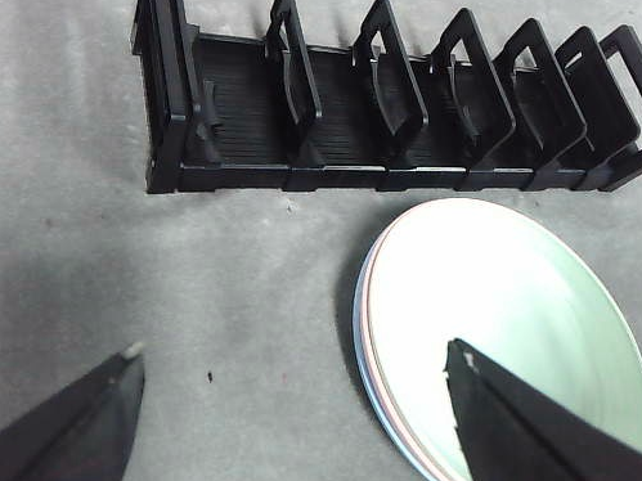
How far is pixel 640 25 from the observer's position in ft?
2.19

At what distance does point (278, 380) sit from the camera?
0.34m

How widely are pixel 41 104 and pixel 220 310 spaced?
0.544 ft

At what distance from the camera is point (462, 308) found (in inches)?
16.05

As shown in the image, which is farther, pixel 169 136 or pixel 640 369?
pixel 640 369

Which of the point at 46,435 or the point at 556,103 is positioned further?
the point at 556,103

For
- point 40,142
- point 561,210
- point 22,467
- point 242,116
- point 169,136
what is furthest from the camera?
point 561,210

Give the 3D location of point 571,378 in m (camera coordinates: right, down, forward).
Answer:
(0.171, 0.094, 0.413)

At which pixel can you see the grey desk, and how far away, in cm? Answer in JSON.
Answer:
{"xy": [31, 232], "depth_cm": 31.4}

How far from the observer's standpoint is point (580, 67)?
0.49 metres

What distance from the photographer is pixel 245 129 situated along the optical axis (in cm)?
39.1

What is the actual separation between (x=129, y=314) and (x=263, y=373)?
8.2cm

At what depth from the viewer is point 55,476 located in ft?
0.28

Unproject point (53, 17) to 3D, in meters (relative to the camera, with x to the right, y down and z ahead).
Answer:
(-0.176, -0.147, 0.375)

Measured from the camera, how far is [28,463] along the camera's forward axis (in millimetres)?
79

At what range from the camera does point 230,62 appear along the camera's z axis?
15.98 inches

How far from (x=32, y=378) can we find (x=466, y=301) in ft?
0.90

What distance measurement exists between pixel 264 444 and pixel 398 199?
19.7 cm
